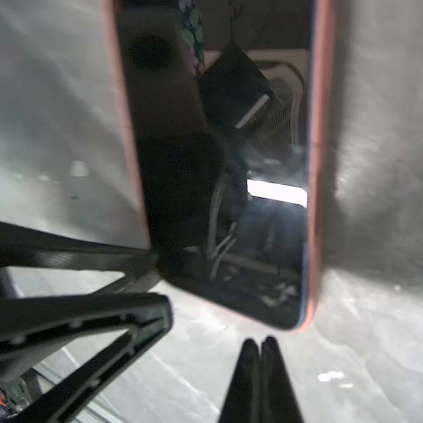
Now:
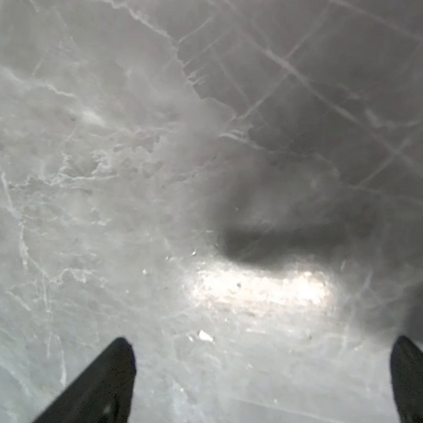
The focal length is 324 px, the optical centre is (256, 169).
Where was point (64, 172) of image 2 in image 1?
out of view
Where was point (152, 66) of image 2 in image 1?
out of view
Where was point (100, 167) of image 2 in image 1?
out of view
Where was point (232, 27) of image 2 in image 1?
out of view
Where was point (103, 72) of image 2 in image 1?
out of view
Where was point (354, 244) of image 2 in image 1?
out of view
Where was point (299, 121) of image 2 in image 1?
out of view
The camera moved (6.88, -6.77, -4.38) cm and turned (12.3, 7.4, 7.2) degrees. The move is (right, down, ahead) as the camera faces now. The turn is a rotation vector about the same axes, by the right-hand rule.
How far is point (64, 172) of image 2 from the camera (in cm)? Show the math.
Match in image 1: out of view, so can't triangulate
Depth by eye ≈ 13.4 cm
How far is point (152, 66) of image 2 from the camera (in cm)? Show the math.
Match in image 1: out of view, so can't triangulate
Depth by eye ≈ 11.2 cm
